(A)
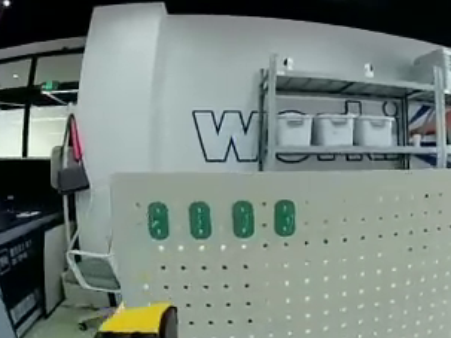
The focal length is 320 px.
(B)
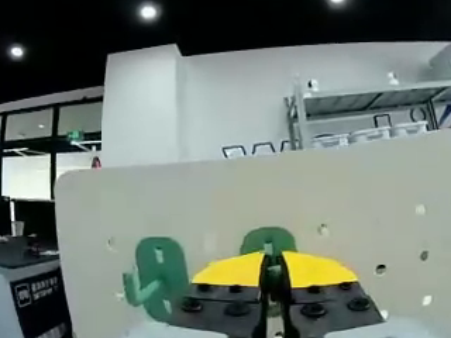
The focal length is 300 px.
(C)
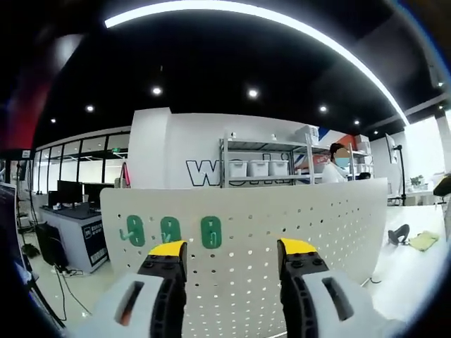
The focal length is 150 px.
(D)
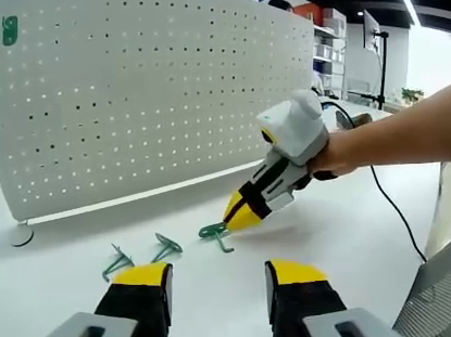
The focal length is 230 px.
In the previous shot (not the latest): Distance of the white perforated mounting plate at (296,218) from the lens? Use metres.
0.20 m
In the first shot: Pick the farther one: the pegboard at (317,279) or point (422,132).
Point (422,132)
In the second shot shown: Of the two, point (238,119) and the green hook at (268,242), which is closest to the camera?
The green hook at (268,242)
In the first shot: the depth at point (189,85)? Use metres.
2.80 m
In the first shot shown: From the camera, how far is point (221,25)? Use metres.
2.81 m
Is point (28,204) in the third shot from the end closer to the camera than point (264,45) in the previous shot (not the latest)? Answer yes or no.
No
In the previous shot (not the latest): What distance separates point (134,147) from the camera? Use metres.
2.15 m
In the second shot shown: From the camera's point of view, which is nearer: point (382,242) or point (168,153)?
Point (382,242)
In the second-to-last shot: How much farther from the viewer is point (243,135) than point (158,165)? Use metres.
0.61 m
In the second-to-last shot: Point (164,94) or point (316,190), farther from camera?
Point (164,94)
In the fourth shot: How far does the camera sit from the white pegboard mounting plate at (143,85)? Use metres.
0.32 m
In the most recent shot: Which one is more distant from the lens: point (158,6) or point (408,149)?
Point (158,6)
